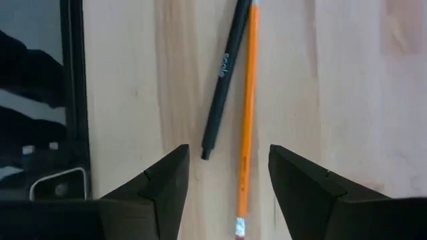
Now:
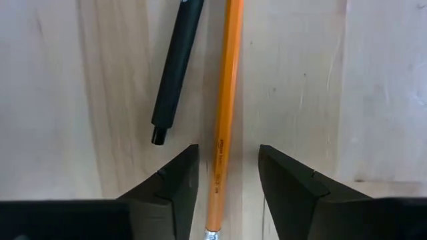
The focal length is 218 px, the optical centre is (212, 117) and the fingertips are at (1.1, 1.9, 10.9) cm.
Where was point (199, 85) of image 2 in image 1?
[230, 121]
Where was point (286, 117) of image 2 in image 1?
[287, 138]
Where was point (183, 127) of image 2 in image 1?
[220, 148]
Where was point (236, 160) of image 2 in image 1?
[254, 169]
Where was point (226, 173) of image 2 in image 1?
[248, 177]
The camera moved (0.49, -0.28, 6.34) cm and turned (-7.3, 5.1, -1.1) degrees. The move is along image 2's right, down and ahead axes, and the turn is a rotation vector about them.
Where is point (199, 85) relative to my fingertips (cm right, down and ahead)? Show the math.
Same point in image 1: (230, 121)
Lens distortion: small
Without the rotation = (230, 121) rotated by (7.3, -5.1, 1.1) degrees = (211, 93)
Parallax in x = 211 - 199 = 12 px
Pixels from centre = 211 - 212 = -1 px
Depth = (focal length · move right - pixels from centre · move ahead) / parallax = (218 · 0.49 - (-1) · 6.34) / 12 = (106.82 - (-6.34)) / 12 = 113.16 / 12 = 9.4 cm
Right of the camera = (x - centre x) · depth / focal length = (199 - 212) · 9.4 / 218 = -0.6 cm
Down from the camera = (y - centre y) · depth / focal length = (85 - 117) · 9.4 / 218 = -1.4 cm
Offset = (right, down, depth) - fingertips = (-0.6, -1.4, 9.4) - (1.1, 1.9, 10.9) = (-1.7, -3.3, -1.5) cm
Would the fingertips close on that exact spot? no
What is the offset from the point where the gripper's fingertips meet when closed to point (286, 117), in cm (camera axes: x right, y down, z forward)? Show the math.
Same point in image 1: (287, 138)
Lens distortion: small
Without the rotation = (287, 138) rotated by (7.3, -5.1, 1.1) degrees = (265, 111)
Parallax in x = 265 - 286 = -21 px
Pixels from centre = 265 - 212 = 53 px
Depth = (focal length · move right - pixels from centre · move ahead) / parallax = (218 · 0.49 - 53 · 6.34) / (-21) = (106.82 - 336.02) / (-21) = -229.2 / (-21) = 10.9 cm
Right of the camera = (x - centre x) · depth / focal length = (286 - 212) · 10.9 / 218 = 3.7 cm
Down from the camera = (y - centre y) · depth / focal length = (117 - 117) · 10.9 / 218 = 0.0 cm
Offset = (right, down, depth) - fingertips = (3.7, 0.0, 10.9) - (1.1, 1.9, 10.9) = (2.6, -1.9, 0.0) cm
Would the fingertips close on that exact spot? maybe
